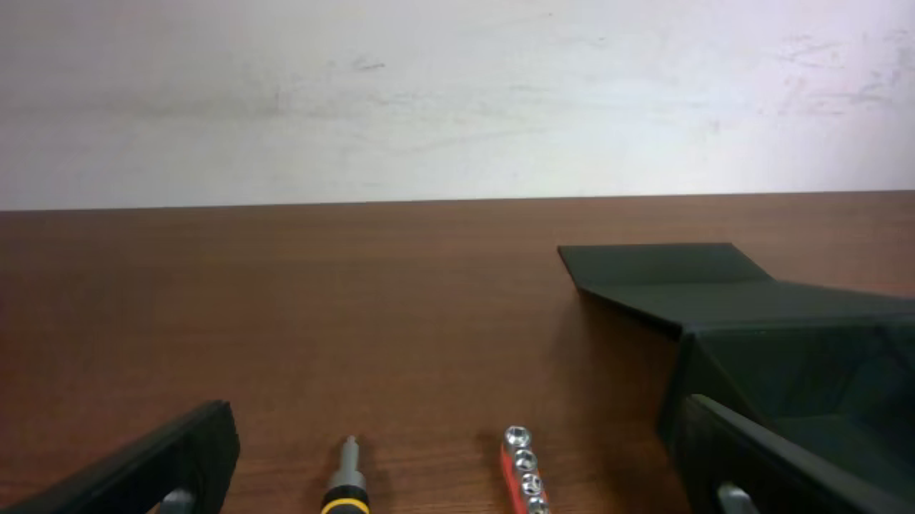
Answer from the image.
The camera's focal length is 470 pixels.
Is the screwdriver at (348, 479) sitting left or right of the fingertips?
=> Left
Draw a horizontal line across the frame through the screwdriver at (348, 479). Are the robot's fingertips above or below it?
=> Above
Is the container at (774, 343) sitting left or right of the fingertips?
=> Right
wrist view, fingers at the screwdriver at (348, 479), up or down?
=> Down
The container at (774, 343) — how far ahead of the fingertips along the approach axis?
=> 15.7 centimeters
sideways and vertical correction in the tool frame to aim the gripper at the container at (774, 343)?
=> Right 19.1 centimeters and down 9.7 centimeters
